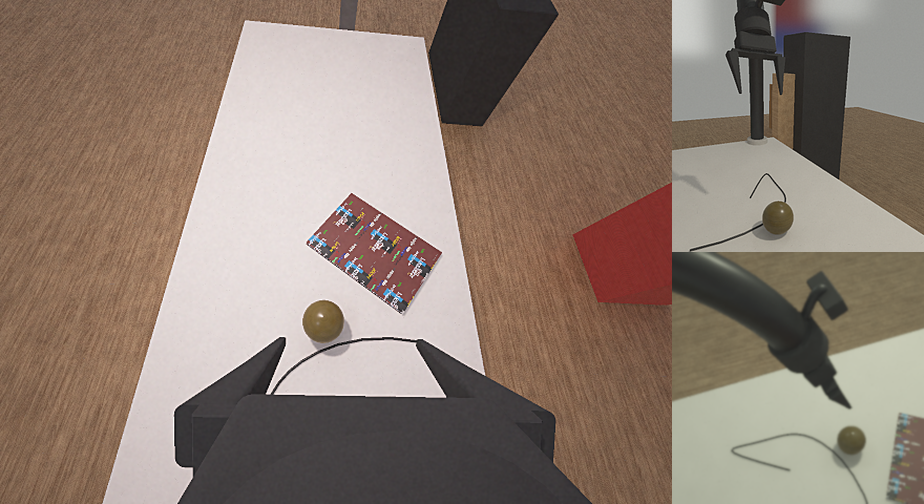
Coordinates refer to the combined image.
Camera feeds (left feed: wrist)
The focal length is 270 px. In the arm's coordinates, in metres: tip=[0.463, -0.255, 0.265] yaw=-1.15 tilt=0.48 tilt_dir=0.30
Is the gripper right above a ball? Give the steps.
Ball: pixel (322, 321)
Spot straight below the gripper: (329, 358)
Gap right in the image ≈ -0.014 m
Gap up in the image ≈ 0.049 m
Image right, in the arm's axes = (cos(yaw), sin(yaw)) = (cos(-1.15), sin(-1.15)) = (0.408, -0.913)
Image up, in the arm's axes = (-sin(yaw), cos(yaw)) = (0.913, 0.408)
Move = gap right × image right + gap up × image up = -0.014 × (0.408, -0.913) + 0.049 × (0.913, 0.408) = (0.039, 0.033) m
New position = tip + move = (0.463, -0.255) + (0.039, 0.033) = (0.502, -0.222) m
Length of the move = √(0.039² + 0.033²) = 0.051 m
Lined up (within 0.02 m)? 0.051 ≥ 0.02, so no
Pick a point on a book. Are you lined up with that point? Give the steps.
Book: pixel (375, 251)
Spot straight below the gripper: (329, 358)
Gap right in the image ≈ 0.081 m
Gap up in the image ≈ 0.191 m
Image right, in the arm's axes = (cos(yaw), sin(yaw)) = (cos(-1.15), sin(-1.15)) = (0.408, -0.913)
Image up, in the arm's axes = (-sin(yaw), cos(yaw)) = (0.913, 0.408)
Move = gap right × image right + gap up × image up = 0.081 × (0.408, -0.913) + 0.191 × (0.913, 0.408) = (0.207, 0.004) m
New position = tip + move = (0.463, -0.255) + (0.207, 0.004) = (0.670, -0.251) m
Length of the move = √(0.207² + 0.004²) = 0.207 m
Lined up (within 0.02 m)? 0.207 ≥ 0.02, so no
